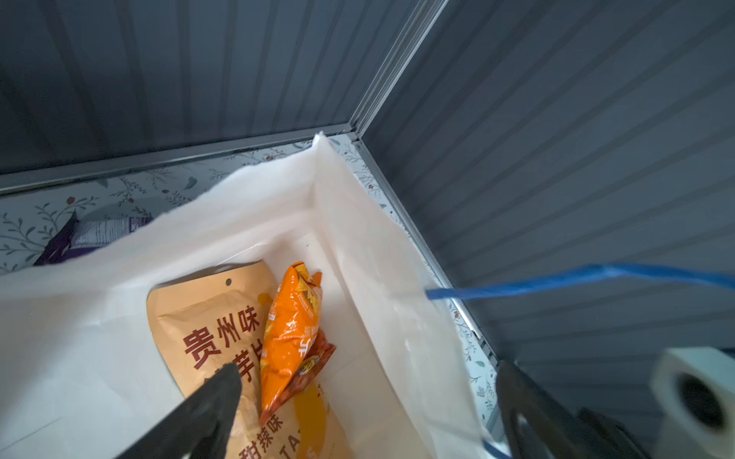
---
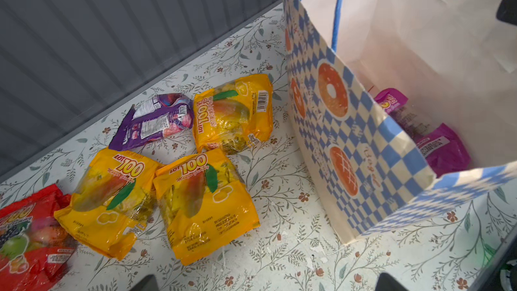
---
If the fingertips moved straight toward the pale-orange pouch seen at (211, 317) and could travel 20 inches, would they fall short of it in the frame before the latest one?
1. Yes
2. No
2
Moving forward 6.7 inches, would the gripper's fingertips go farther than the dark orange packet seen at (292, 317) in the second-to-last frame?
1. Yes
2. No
1
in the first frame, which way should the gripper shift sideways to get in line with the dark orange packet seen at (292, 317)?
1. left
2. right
1
